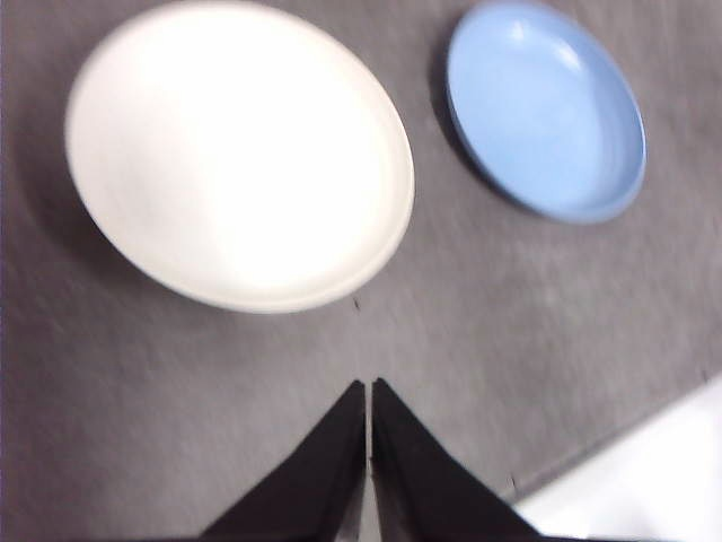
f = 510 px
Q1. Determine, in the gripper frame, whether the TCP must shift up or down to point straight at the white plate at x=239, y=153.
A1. up

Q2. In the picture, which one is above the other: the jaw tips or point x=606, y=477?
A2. the jaw tips

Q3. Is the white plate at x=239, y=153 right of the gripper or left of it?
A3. left

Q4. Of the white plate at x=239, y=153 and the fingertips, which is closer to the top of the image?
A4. the white plate at x=239, y=153

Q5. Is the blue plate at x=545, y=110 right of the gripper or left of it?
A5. right

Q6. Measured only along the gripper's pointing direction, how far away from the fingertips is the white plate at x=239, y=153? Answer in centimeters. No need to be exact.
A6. 23 centimeters

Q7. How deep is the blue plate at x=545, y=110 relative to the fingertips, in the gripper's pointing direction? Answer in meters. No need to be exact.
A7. 0.37 meters

